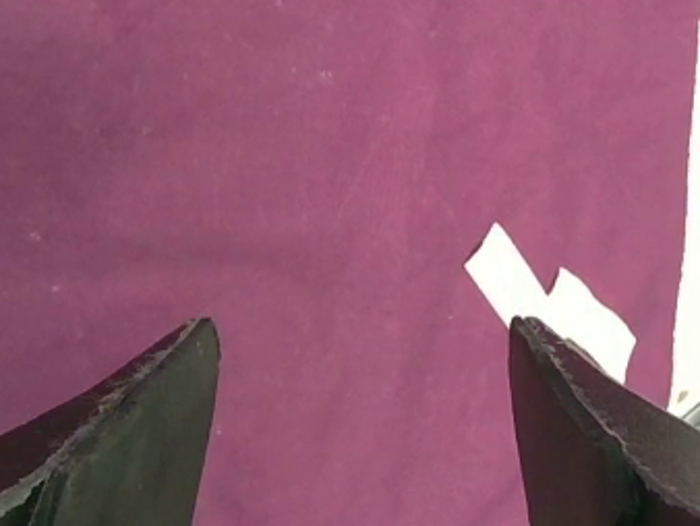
Q: Guess how far point (698, 448) is from the lens. Give it in centimeters. Reply in plain English.
A: Close to 8.5 centimeters.
Q: From this vantage point, how far off is point (30, 220), in centimeters? Reply in plain English.
A: It's 20.9 centimeters away.
Q: I want to know how far point (404, 286) is from the camera. Give it in centimeters. Reply in plain English.
A: Its depth is about 29.3 centimeters.
Q: Determine whether point (17, 516) is positioned farther from the camera than point (129, 1).
A: No
Q: How much farther from the viewer is point (446, 336) than point (13, 9), in centimeters? Reply in plain English.
A: My estimate is 11.5 centimeters.
Q: Between point (404, 286) and point (13, 9), what's the distance, in centimeters? Reply in plain English.
A: I'd say 15.6 centimeters.
